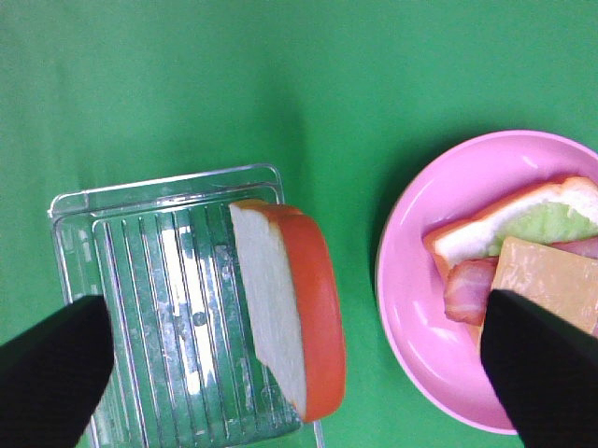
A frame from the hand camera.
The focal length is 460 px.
**Question:** The cheese at column 557, row 279: nearer than 42 cm to the end effector's fingertips?
**Answer:** Yes.

